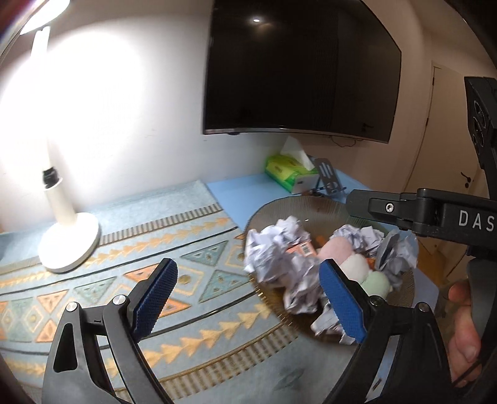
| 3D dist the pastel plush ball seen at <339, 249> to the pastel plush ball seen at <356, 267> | 4 cm |
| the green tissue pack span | 16 cm |
